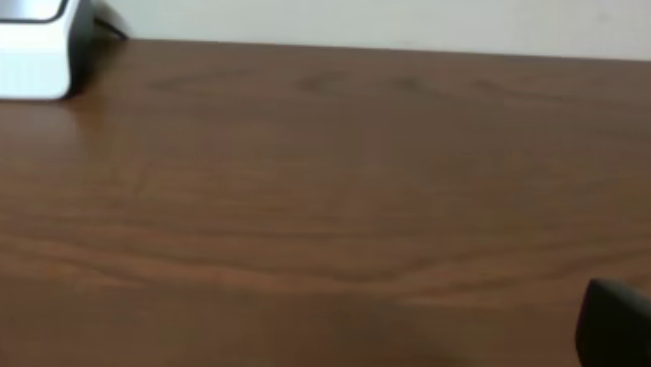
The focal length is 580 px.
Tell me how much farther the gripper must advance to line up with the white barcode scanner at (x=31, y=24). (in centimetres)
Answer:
The axial distance from the jaws to the white barcode scanner at (x=31, y=24) is 39.8 centimetres.
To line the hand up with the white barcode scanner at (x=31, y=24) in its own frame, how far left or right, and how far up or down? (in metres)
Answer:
To center the white barcode scanner at (x=31, y=24) on the tool axis, the gripper moves 0.200 metres left and 0.046 metres down.
